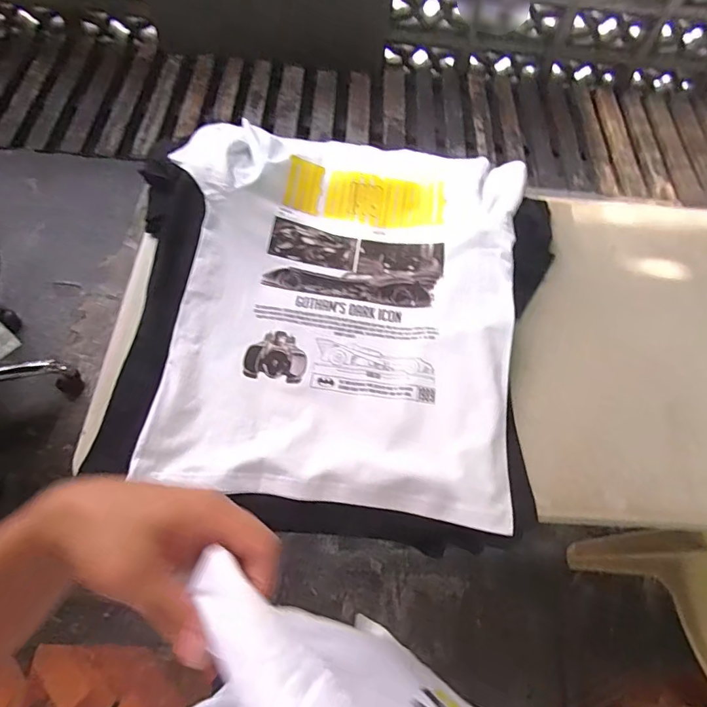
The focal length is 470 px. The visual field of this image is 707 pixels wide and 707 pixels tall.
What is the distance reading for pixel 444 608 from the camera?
1.296 metres

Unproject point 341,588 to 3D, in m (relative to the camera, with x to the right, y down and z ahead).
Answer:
(-0.033, 0.642, 1.281)

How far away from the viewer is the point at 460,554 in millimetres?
1342

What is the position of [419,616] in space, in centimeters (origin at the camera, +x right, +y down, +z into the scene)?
(18.0, 72.2, 128.3)

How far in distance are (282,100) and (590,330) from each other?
2075mm

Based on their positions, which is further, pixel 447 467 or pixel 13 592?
pixel 447 467

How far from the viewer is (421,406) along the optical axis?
2.186 feet

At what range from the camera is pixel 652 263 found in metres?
0.860

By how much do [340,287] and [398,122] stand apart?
1863 mm

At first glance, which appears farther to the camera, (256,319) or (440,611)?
(440,611)

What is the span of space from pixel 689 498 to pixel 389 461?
44.5cm

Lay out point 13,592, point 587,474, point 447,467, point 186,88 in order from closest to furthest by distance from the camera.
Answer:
point 13,592 → point 447,467 → point 587,474 → point 186,88

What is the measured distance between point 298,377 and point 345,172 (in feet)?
1.279

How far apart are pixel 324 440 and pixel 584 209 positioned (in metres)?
0.689

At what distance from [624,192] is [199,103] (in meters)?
2.089

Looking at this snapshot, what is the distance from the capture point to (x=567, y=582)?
1.310 m

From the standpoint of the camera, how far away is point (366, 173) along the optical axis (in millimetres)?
836

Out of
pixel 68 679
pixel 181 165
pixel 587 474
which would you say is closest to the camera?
pixel 587 474

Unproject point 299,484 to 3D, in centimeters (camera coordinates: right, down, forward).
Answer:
(-6.9, 16.7, 59.9)

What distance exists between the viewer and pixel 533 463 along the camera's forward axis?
0.669 meters

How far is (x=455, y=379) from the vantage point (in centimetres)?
68.4

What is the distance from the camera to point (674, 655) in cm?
122.1

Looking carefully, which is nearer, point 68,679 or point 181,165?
point 181,165
